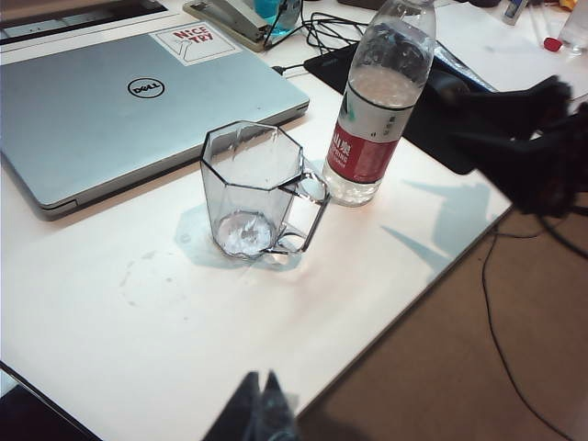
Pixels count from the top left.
I need to line up with the bottle at pixel x=390, y=64. How far sideways in m? Round it. Return JSON. Count left as positive.
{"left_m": -0.08}

How far would the fingers have to move in a straight line to touch the silver laptop in m? Round it. Return JSON.
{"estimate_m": 0.42}

